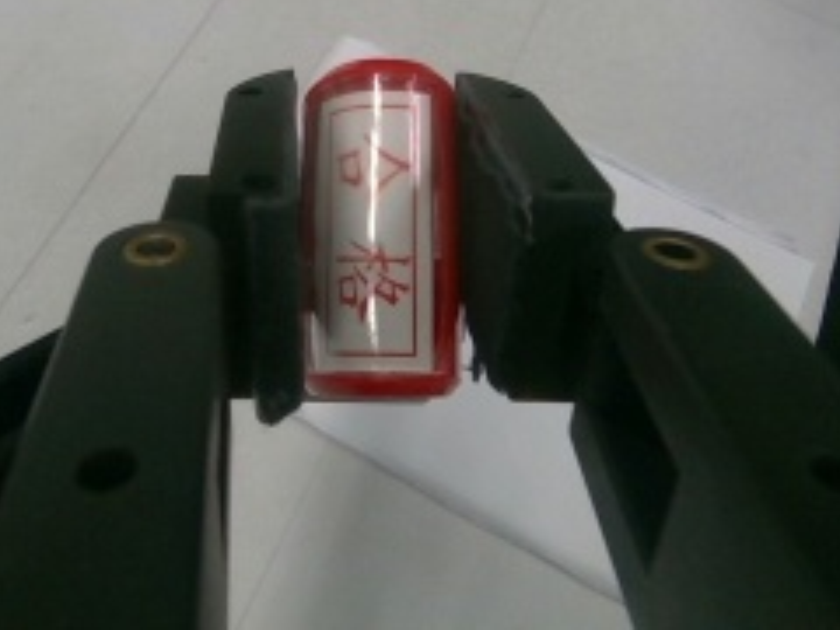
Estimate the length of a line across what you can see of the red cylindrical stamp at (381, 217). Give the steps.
Actual span ≈ 4.7 cm
Endpoints: (381, 57), (381, 400)
Apparent span = 400 - 57 = 343 px
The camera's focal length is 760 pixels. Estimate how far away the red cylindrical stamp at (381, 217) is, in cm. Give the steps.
Distance from the camera = focal length * actual span / apparent span = 760 * 4.7 / 343 = 10.4 cm
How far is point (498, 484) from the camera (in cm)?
18.8
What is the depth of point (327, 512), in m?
0.18
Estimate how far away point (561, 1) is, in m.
0.25
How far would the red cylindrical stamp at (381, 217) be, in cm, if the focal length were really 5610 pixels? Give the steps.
Distance from the camera = focal length * actual span / apparent span = 5610 * 4.7 / 343 = 76.9 cm
